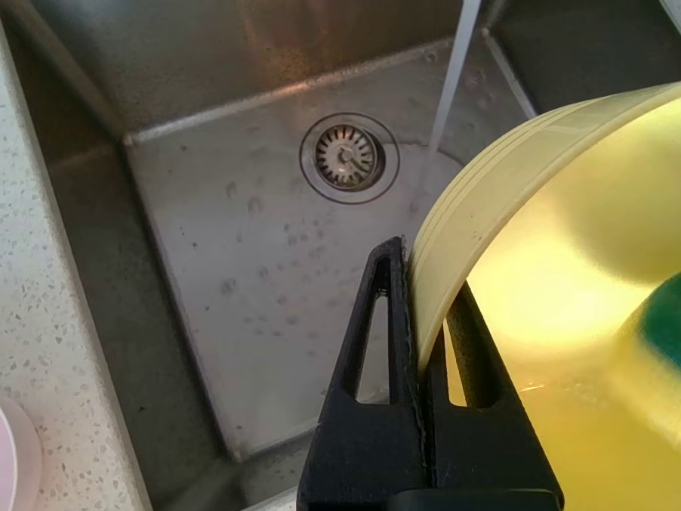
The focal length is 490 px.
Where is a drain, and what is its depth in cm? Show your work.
Location: (347, 150)
Endpoints: (300, 158), (399, 158)
Apparent size = 399 − 300 = 99 px
True size ≈ 11.5 cm
Depth = focal length × true size ÷ apparent size = 490 × 11.5 ÷ 99 = 56.9 cm
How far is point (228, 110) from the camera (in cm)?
57.2
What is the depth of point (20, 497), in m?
0.23
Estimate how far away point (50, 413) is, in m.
0.28
